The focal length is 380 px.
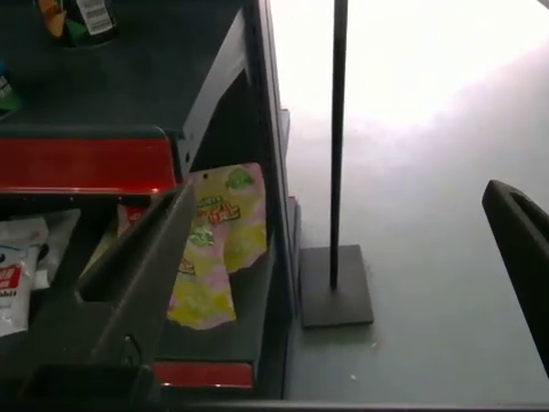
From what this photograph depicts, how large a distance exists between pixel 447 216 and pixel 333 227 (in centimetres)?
63.7

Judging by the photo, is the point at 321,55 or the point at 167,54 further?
the point at 321,55

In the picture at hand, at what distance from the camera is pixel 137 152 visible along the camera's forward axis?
10.82 inches

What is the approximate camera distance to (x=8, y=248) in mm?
714

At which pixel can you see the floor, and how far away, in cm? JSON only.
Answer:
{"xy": [471, 136], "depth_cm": 168.9}

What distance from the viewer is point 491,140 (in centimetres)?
166.5

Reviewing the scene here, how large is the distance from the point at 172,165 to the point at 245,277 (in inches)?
17.34

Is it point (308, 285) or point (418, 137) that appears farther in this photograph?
point (418, 137)

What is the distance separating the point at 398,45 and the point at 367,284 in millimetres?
1695

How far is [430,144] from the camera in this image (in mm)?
1669

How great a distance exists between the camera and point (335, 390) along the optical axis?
103.7 centimetres

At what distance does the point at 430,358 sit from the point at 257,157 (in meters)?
0.834

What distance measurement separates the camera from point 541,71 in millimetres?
1991

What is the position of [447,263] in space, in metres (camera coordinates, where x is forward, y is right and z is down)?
(1.263, 0.608, 0.203)

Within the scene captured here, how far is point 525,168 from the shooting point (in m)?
1.538

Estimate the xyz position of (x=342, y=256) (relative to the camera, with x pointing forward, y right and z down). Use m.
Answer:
(1.251, 0.232, 0.172)

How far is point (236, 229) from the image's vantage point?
63.0 cm

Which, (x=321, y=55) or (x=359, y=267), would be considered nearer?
(x=359, y=267)
